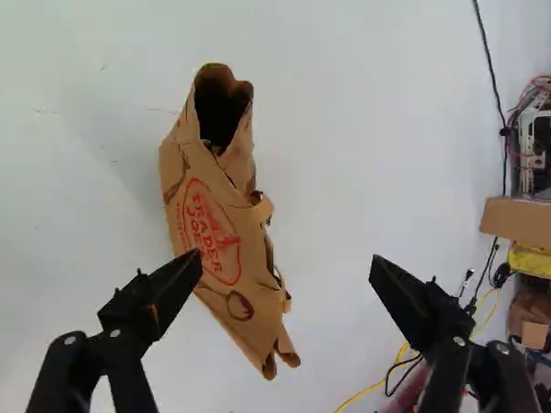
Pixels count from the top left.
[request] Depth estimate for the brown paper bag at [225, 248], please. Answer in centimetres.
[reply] 32.8 cm.
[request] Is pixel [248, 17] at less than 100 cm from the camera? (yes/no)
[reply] Yes.
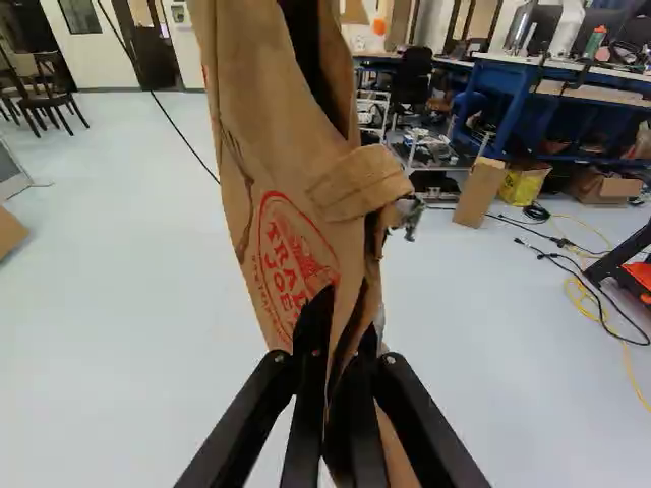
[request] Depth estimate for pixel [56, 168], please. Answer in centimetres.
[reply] 239.3 cm.
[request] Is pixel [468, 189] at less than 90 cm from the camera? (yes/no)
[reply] No.
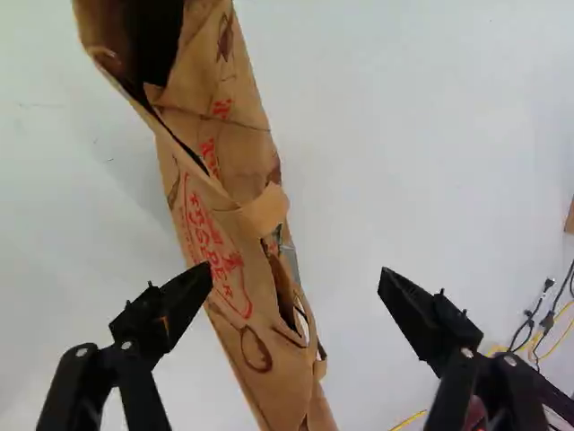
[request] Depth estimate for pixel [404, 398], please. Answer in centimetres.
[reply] 82.4 cm.
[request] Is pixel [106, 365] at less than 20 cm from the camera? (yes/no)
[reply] Yes.
